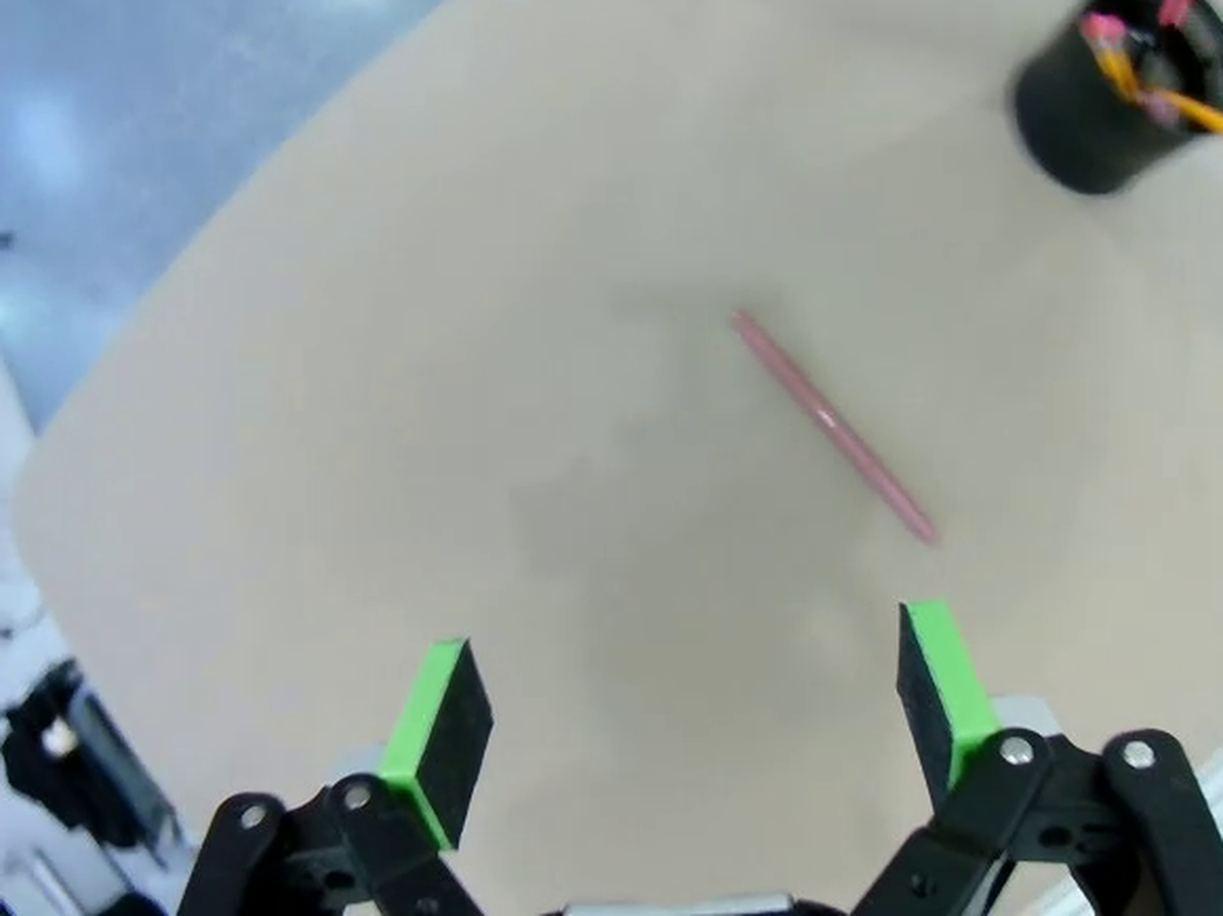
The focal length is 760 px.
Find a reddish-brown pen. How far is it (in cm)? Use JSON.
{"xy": [836, 426], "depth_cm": 34.9}
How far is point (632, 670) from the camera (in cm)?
36.2
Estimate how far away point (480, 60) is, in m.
0.357
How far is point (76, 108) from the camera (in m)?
1.377
